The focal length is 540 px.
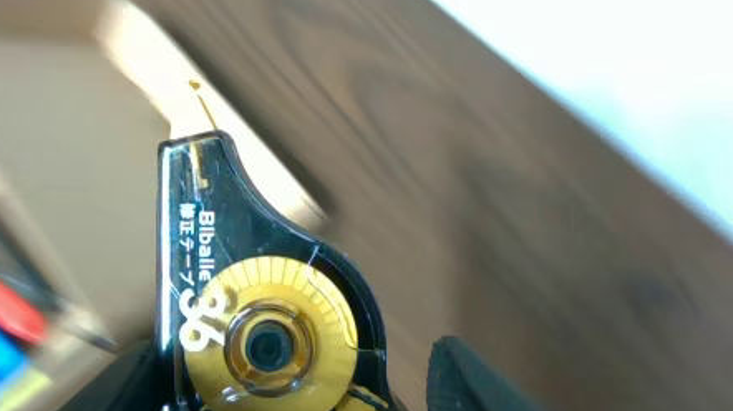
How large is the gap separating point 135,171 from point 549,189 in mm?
284

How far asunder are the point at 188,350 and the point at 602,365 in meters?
0.340

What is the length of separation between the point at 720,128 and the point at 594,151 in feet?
0.252

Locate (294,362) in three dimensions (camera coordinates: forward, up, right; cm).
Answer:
(8.4, -2.4, -1.1)

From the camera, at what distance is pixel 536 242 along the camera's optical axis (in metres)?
0.385

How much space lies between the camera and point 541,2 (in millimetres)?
399

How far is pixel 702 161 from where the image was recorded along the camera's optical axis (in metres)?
0.403

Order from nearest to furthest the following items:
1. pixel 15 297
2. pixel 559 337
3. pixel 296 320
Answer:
1. pixel 296 320
2. pixel 15 297
3. pixel 559 337

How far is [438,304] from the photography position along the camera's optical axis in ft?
1.159

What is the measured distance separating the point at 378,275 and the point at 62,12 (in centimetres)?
29.9

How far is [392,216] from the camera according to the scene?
368 mm

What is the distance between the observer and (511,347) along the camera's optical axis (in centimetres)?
35.4

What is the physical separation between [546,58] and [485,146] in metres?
0.088

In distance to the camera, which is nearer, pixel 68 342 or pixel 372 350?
pixel 372 350

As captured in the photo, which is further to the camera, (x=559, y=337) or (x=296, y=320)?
(x=559, y=337)

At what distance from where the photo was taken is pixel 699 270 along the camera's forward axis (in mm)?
406

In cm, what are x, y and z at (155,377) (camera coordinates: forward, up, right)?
(8.0, -2.6, -3.2)

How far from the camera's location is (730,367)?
1.258 feet

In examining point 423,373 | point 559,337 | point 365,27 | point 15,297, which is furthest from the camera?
point 365,27

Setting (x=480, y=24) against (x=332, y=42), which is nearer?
(x=332, y=42)

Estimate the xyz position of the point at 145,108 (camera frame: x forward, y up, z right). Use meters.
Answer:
(0.331, 0.063, -0.143)

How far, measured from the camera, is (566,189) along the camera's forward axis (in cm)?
40.6
